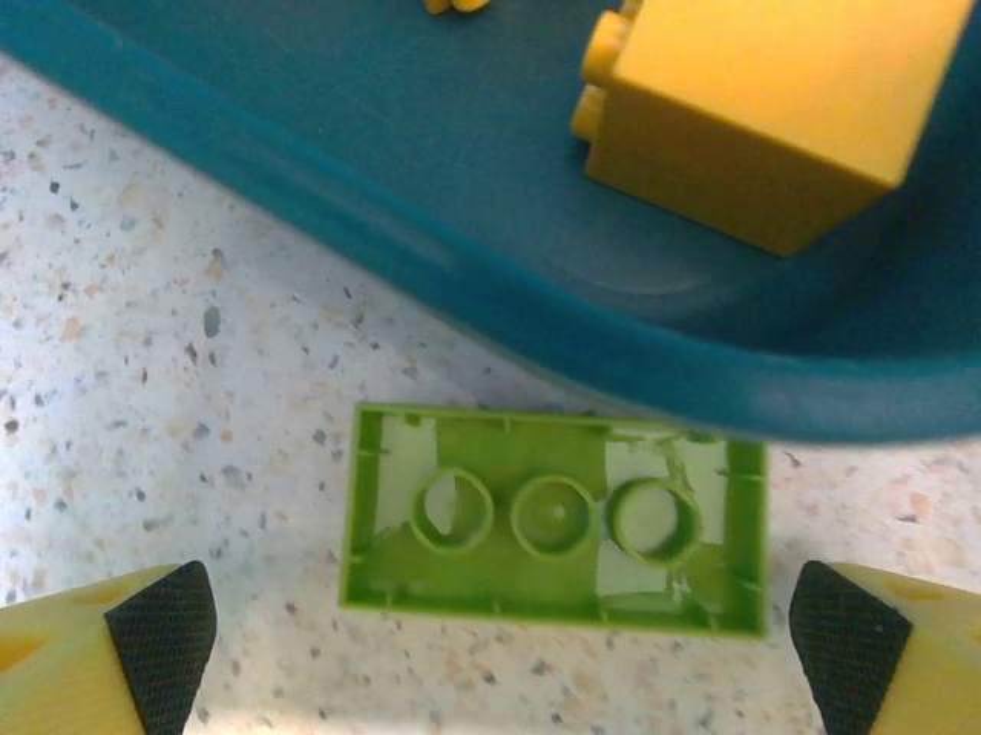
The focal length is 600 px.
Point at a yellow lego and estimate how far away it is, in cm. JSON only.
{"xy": [767, 107], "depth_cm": 7.4}
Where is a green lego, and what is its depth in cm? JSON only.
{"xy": [552, 521], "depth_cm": 9.3}
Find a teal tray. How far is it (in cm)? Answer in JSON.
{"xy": [459, 251], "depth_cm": 4.1}
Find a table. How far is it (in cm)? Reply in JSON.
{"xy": [137, 261], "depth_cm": 11.1}
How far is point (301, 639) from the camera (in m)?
0.103
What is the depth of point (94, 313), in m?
0.110
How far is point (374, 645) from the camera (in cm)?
10.2
